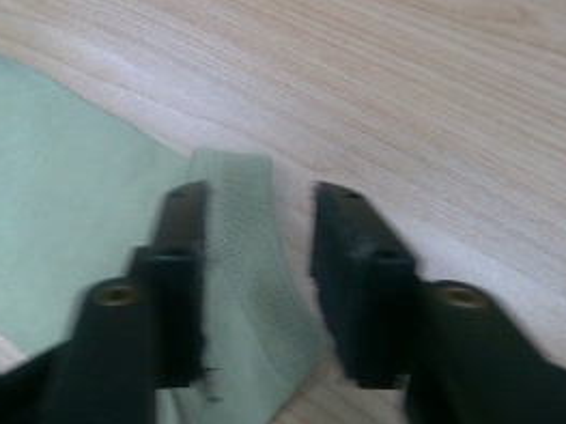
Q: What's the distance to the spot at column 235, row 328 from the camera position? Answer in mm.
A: I'd say 129 millimetres.
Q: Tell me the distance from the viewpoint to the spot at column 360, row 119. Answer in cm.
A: Looks like 17.0 centimetres.
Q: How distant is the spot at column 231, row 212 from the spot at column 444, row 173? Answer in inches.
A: They're about 3.0 inches apart.
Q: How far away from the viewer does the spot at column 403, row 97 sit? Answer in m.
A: I'd say 0.175 metres.
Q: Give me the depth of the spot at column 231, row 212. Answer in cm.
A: I'd estimate 14.4 centimetres.
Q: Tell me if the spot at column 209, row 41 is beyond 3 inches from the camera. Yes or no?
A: Yes.
